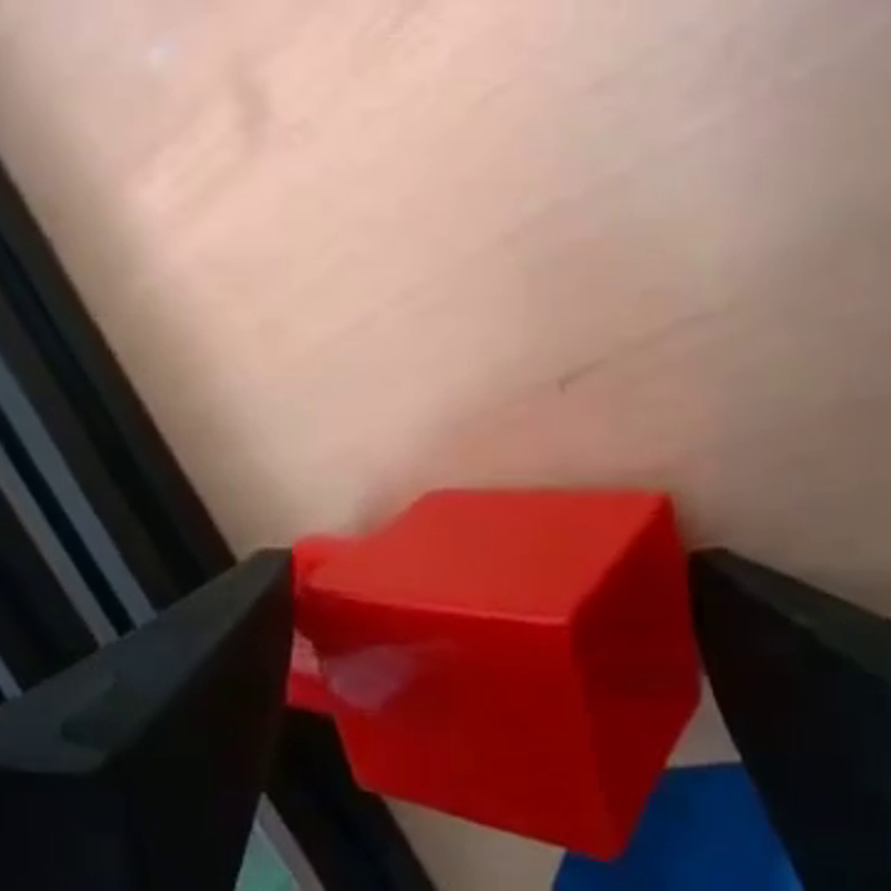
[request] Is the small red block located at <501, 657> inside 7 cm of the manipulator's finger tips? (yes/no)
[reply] yes
